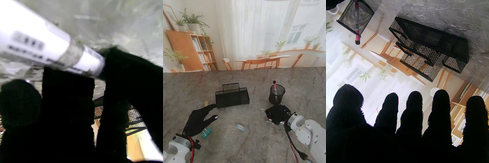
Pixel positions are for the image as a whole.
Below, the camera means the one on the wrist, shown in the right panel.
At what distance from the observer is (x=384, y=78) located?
63.7 cm

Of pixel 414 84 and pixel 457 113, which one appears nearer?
pixel 457 113

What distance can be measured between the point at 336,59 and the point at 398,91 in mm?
493

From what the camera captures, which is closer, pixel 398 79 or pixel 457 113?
pixel 457 113

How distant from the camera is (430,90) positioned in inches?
22.17

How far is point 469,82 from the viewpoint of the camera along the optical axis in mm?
520

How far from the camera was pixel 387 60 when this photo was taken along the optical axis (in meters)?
0.685

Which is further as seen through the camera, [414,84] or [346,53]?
[346,53]

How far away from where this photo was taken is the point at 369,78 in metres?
0.666

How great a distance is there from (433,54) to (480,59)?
0.107 meters

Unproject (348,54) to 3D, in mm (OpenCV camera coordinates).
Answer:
(-377, -170, 791)

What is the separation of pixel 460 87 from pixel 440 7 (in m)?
0.412

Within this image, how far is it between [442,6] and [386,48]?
1.859 feet

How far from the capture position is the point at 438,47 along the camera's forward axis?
0.276 meters

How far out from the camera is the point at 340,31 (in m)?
0.857

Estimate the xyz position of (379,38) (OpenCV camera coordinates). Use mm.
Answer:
(-172, -262, 770)

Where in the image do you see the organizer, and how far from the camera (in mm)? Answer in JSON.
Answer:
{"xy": [430, 53], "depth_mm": 289}

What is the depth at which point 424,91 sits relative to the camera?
56.7 cm
